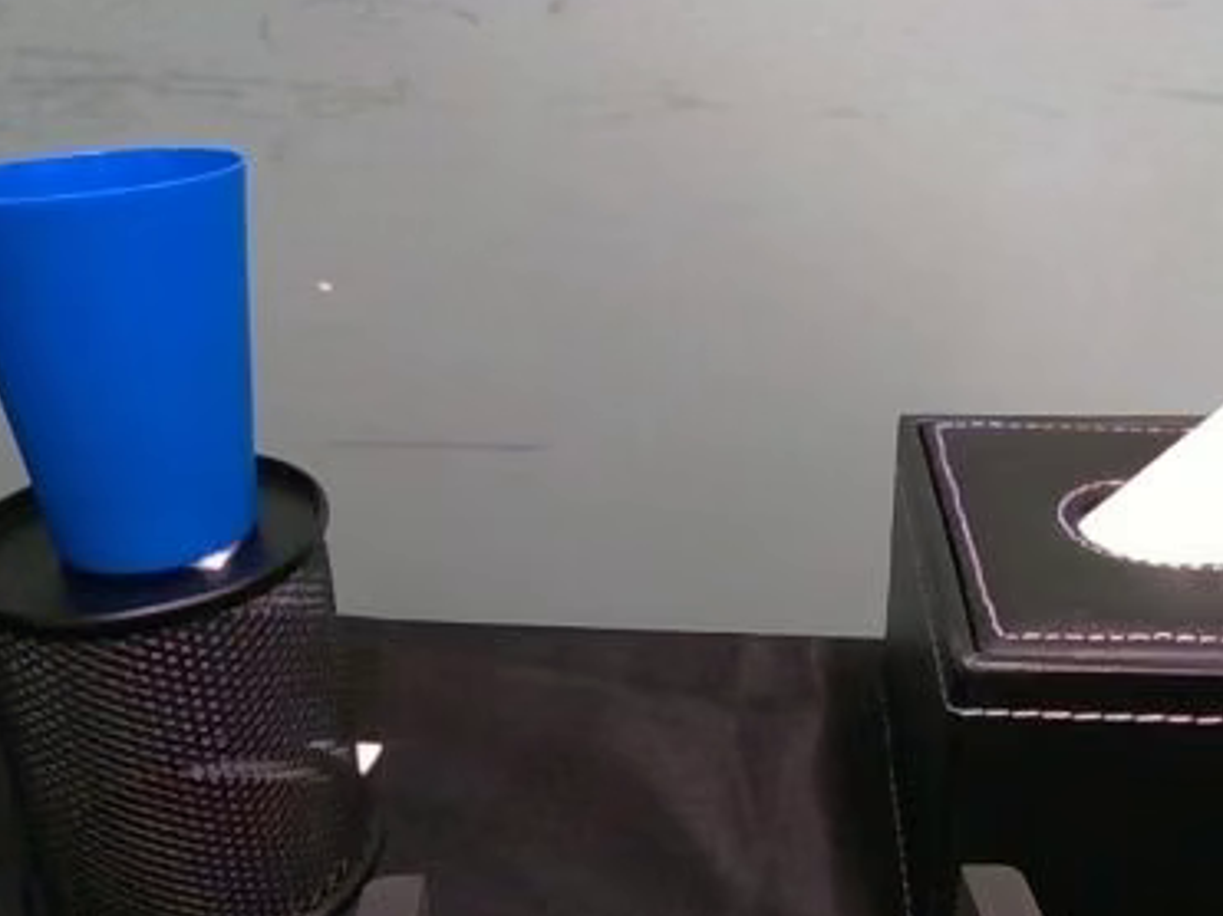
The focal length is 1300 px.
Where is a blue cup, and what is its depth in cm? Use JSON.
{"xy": [97, 265], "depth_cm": 24.3}
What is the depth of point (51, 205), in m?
0.237
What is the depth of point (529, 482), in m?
0.722
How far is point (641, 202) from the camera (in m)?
0.643
